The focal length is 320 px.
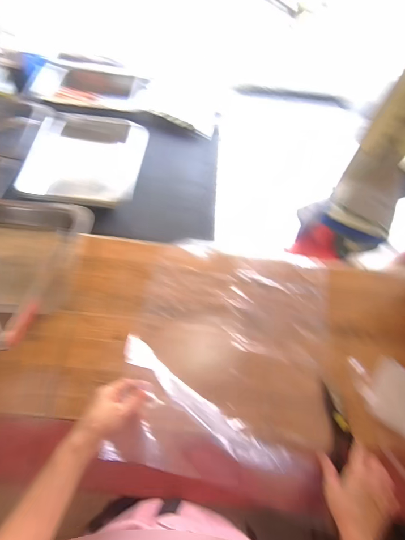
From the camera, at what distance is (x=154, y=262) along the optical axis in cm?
72.3

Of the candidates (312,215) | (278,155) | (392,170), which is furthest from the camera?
(278,155)

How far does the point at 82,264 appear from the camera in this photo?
676 mm

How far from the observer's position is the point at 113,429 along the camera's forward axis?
46.2 cm

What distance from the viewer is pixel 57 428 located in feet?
1.825

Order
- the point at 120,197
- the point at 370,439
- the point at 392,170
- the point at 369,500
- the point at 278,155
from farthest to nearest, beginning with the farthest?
the point at 278,155, the point at 392,170, the point at 120,197, the point at 370,439, the point at 369,500

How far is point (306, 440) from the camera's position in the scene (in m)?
0.574

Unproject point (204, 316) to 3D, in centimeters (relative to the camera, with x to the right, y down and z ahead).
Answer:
(0.3, 10.0, 68.1)

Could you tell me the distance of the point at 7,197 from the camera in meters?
0.868

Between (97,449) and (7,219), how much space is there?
62.2 cm

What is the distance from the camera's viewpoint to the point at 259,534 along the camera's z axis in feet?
2.112

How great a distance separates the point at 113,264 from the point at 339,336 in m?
0.515

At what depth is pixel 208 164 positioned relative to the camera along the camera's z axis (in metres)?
1.040

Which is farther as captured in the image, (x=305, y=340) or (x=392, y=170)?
(x=392, y=170)

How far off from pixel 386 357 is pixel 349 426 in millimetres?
160

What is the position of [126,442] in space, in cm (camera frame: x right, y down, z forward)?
(-11.6, 25.9, 47.0)

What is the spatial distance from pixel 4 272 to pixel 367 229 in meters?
1.158

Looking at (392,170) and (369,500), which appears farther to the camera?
(392,170)

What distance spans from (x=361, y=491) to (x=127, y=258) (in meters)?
0.597

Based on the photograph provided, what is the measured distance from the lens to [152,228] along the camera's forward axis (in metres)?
1.036

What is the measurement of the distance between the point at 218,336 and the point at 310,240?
85.2cm

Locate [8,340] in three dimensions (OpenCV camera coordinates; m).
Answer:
(-0.337, 0.123, 0.543)

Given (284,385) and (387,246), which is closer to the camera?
(284,385)
